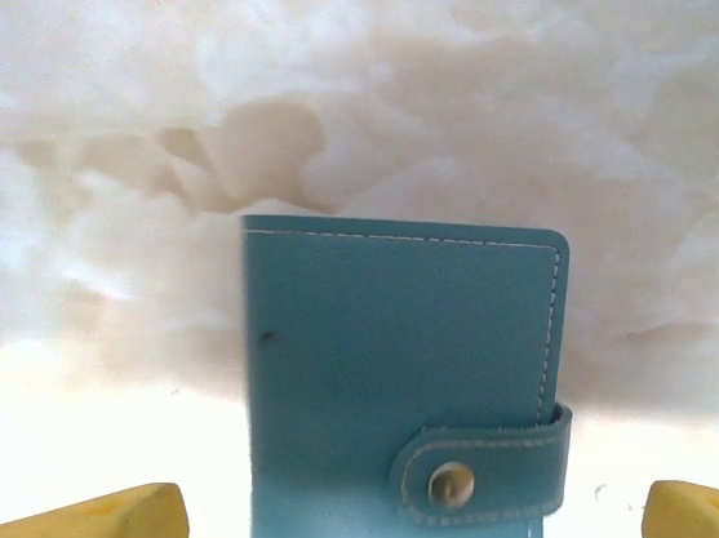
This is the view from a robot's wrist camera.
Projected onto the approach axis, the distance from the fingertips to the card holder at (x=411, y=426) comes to 17 mm.
